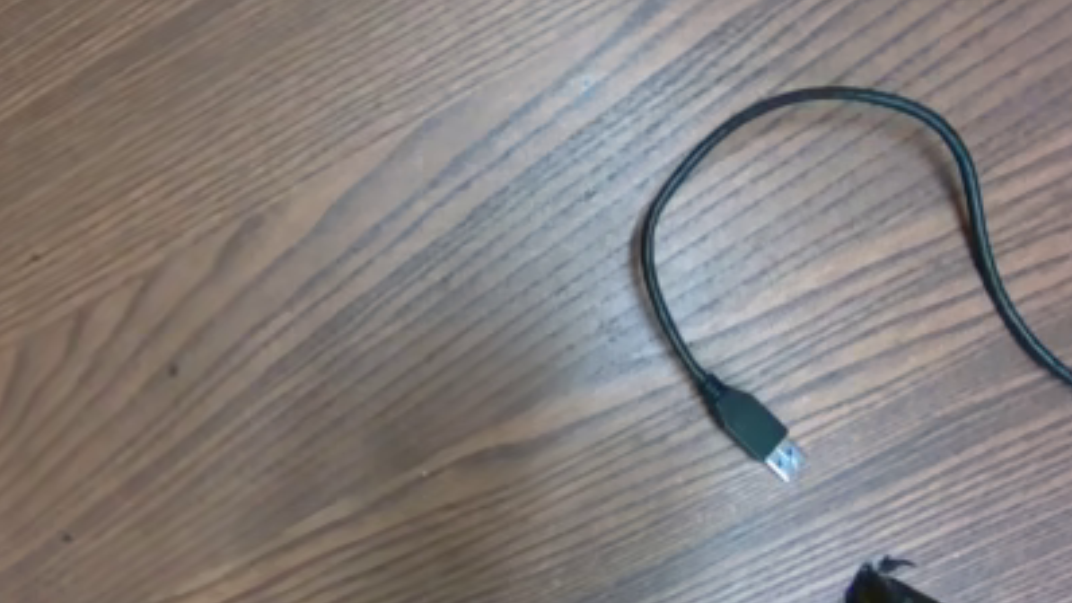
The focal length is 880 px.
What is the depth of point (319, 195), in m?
0.354
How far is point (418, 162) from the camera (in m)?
0.349
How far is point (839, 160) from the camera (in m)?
0.327
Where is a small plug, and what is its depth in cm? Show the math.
Position in the image: (742, 418)
Opposite edges: (714, 387), (799, 473)
Size in the image = sqrt((799 - 714)^2 + (473 - 387)^2) = 121 px
Actual size ≈ 4.4 cm
Distance from the camera = focal length * actual size / size in the image = 880 * 4.4 / 121 = 32.0 cm
